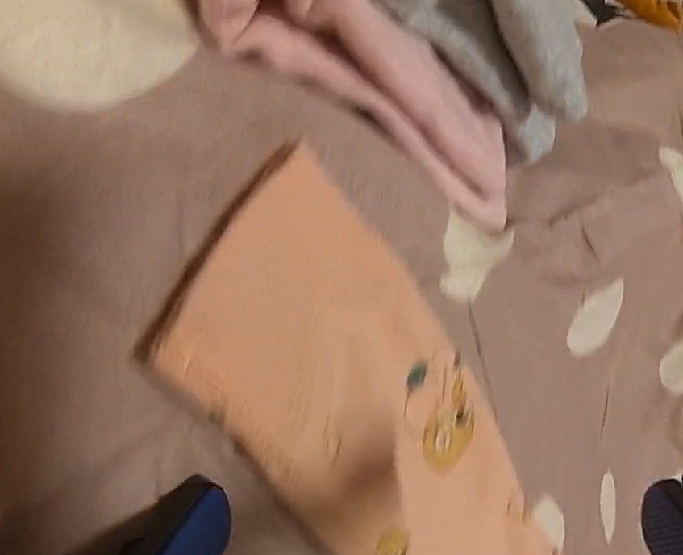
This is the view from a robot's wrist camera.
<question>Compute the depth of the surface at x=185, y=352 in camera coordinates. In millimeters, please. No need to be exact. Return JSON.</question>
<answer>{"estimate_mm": 106}</answer>
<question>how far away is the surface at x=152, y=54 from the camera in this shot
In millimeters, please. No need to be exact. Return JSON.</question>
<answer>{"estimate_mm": 101}</answer>
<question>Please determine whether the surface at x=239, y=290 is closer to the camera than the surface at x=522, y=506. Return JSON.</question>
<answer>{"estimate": true}</answer>
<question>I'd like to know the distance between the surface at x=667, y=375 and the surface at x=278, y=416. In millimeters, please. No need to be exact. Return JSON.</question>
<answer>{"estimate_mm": 430}</answer>
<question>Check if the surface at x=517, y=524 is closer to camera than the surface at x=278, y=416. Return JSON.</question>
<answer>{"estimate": false}</answer>
